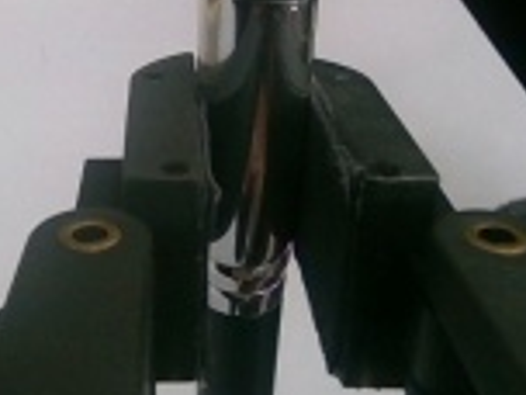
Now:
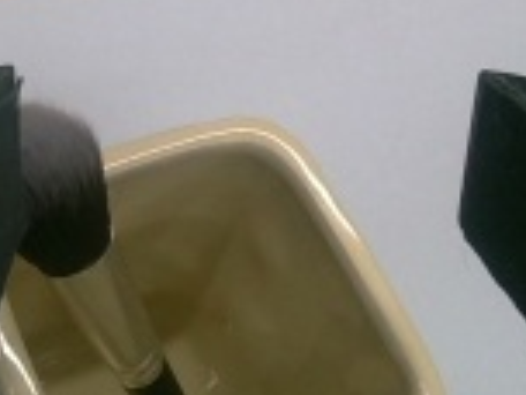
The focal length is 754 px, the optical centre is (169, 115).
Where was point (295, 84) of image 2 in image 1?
out of view
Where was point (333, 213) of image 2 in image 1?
out of view
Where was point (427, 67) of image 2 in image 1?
out of view
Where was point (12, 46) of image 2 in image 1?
out of view
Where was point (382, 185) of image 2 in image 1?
out of view
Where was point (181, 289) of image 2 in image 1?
out of view
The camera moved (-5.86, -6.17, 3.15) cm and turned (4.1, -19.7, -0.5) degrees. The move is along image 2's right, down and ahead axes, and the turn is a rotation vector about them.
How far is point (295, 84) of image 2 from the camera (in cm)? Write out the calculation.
In image 1: out of view, so can't triangulate
Depth by eye ≈ 32.6 cm
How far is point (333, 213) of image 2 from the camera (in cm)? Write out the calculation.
In image 1: out of view, so can't triangulate
Depth by eye ≈ 16.1 cm
